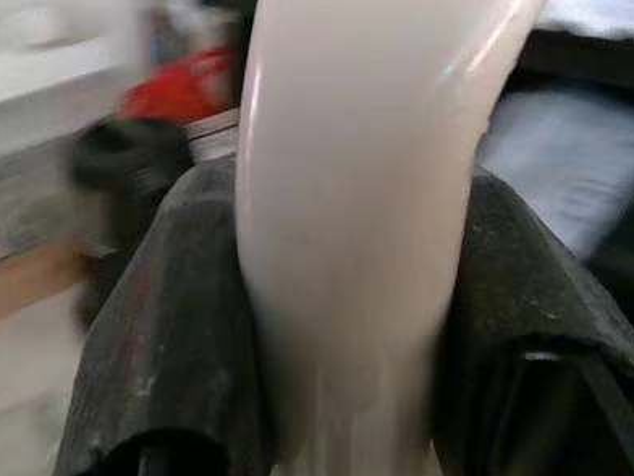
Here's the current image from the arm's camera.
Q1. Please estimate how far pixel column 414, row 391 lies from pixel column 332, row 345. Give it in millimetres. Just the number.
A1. 11

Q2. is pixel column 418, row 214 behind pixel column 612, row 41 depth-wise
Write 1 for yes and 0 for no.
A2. 0

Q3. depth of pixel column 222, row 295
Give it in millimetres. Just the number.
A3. 60

